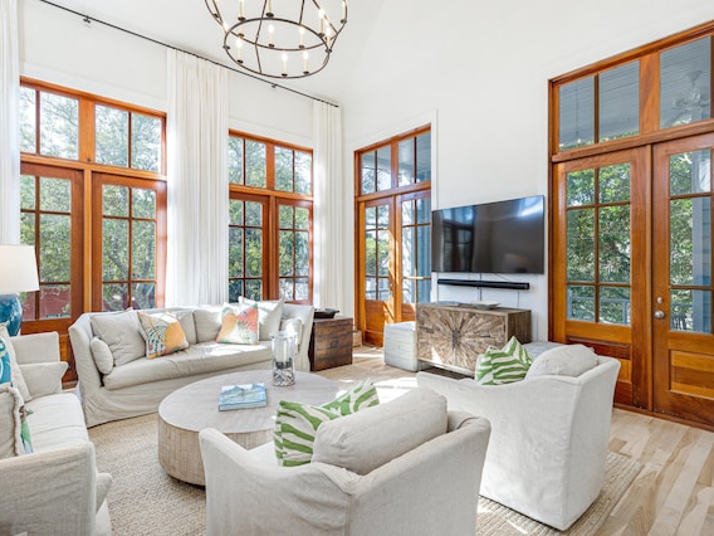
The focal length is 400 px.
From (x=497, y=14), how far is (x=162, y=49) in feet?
12.4

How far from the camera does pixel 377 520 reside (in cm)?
102

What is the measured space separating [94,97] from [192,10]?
1436 mm

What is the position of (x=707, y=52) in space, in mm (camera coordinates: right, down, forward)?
(2691, -1657, 3044)

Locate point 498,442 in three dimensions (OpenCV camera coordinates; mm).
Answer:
(713, 878, 2000)

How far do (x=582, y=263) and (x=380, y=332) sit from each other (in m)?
3.00

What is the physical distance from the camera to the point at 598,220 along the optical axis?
142 inches

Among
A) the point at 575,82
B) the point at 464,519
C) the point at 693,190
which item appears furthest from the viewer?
the point at 575,82

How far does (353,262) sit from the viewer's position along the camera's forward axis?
20.6ft

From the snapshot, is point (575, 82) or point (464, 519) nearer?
point (464, 519)

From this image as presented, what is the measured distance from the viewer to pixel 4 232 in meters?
3.64

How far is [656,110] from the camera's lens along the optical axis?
3256 mm

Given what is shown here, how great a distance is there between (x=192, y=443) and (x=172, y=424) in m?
0.16

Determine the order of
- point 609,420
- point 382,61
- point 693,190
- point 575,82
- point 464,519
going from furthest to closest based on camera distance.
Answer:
point 382,61 > point 575,82 > point 693,190 > point 609,420 > point 464,519

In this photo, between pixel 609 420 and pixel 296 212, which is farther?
pixel 296 212

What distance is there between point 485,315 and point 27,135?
4.79m

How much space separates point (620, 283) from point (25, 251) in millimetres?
4613

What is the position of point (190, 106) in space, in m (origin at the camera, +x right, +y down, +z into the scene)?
(-1.98, -1.92, 4.72)

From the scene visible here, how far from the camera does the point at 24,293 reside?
3.86 m

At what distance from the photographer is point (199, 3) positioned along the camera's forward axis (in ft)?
14.4

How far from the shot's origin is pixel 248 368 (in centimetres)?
397

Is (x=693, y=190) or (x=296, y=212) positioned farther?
(x=296, y=212)

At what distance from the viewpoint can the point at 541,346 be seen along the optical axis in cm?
361
